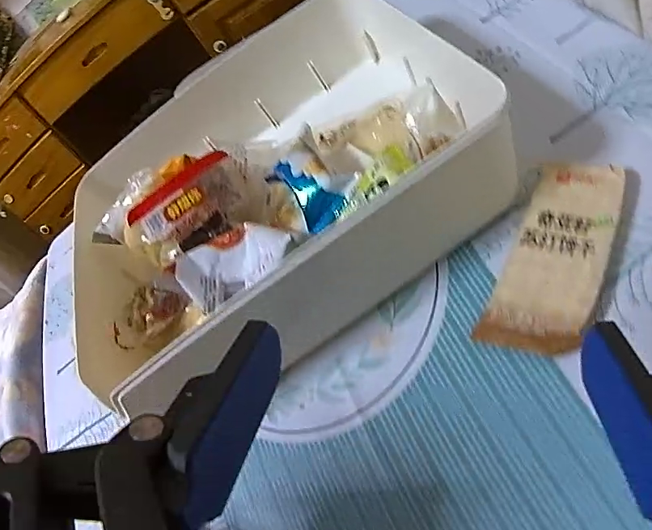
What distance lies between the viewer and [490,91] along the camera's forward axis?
0.256 meters

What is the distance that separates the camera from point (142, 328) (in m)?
0.351

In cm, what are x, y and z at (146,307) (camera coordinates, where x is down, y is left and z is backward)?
(3.5, 13.8, -36.1)

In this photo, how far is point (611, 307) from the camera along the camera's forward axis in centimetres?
24.0

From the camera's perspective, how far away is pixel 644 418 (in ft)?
0.237

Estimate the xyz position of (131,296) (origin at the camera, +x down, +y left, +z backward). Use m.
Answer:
(0.030, 0.166, -0.397)

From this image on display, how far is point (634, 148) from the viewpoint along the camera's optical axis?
27.3 centimetres

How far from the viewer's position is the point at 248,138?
0.462 m

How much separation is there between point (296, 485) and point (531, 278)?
0.617ft

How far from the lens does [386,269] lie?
286 mm

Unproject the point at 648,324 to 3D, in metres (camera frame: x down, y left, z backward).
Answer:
(0.038, -0.170, -0.225)

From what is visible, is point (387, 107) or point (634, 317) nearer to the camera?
point (634, 317)

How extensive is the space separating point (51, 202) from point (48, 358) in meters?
1.102

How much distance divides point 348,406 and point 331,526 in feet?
0.248

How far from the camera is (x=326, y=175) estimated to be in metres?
0.312

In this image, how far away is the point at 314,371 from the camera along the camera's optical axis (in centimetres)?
31.8

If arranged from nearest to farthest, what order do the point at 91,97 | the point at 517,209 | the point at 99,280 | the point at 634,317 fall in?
the point at 634,317 → the point at 517,209 → the point at 99,280 → the point at 91,97

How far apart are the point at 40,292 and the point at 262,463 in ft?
2.118

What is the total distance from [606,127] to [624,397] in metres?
0.276

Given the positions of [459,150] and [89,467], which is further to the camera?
[459,150]

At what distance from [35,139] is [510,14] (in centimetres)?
132.6

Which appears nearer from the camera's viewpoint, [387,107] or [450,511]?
[450,511]

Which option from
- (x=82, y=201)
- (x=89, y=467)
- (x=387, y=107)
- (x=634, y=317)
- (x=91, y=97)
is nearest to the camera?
(x=89, y=467)
